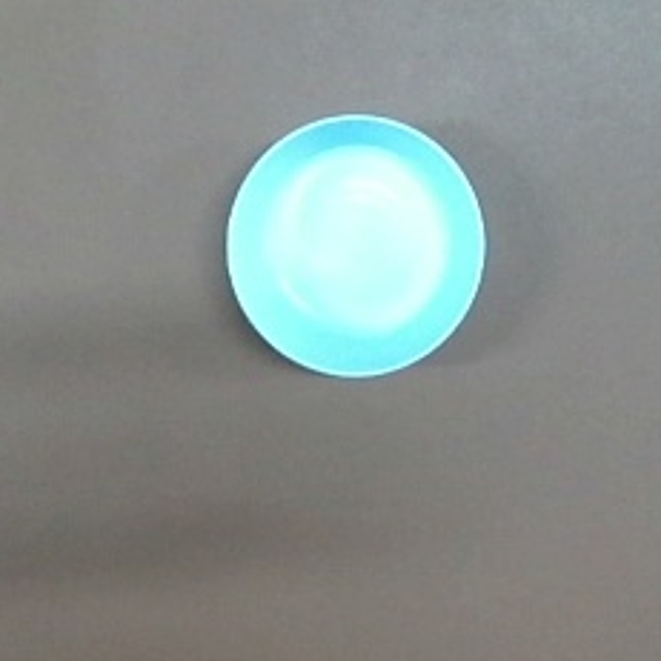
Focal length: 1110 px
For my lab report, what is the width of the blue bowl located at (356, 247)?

Roughly 0.124m.

